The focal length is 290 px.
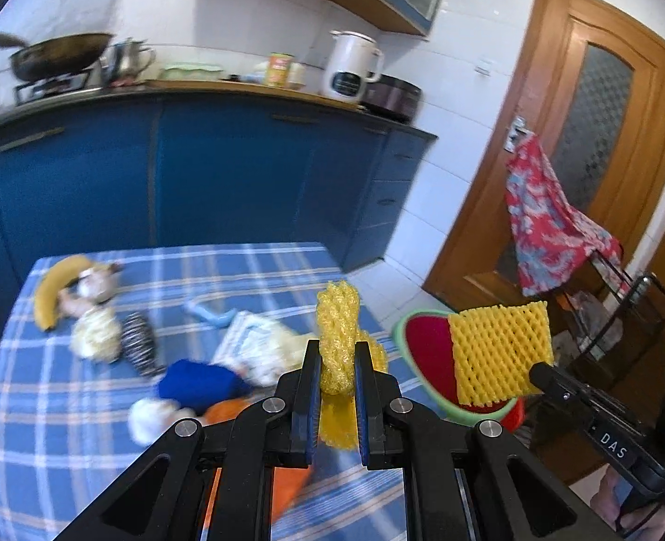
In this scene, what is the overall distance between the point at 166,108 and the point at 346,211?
81.4 cm

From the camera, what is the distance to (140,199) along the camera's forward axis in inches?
20.48

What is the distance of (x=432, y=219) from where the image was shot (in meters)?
1.431

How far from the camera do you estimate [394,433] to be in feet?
0.229

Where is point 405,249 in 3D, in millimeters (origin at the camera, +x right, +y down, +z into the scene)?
(410, -122, 1592)

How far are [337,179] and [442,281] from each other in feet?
2.727

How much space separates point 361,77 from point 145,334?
3.460 ft

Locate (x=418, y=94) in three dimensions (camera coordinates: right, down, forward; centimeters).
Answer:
(41.2, -86.0, 117.4)

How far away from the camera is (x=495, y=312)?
0.202 meters

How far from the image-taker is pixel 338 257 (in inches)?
52.00

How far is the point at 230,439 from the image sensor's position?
6.0 centimetres

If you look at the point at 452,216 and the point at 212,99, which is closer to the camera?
the point at 212,99

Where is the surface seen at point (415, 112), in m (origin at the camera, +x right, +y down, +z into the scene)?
(0.415, -0.805, 1.260)

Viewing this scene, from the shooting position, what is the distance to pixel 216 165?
2.047ft

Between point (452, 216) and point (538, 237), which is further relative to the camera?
point (452, 216)

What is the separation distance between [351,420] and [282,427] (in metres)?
0.055

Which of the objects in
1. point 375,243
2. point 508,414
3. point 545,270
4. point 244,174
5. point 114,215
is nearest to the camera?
point 508,414

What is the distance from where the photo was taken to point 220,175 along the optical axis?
651 millimetres

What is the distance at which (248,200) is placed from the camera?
2.501 feet

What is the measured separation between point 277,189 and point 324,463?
74.2 cm

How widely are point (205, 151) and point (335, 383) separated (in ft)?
2.110

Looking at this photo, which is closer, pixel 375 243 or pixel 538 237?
pixel 538 237

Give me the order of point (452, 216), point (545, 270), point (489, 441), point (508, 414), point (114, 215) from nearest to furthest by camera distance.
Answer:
point (489, 441) < point (508, 414) < point (114, 215) < point (545, 270) < point (452, 216)
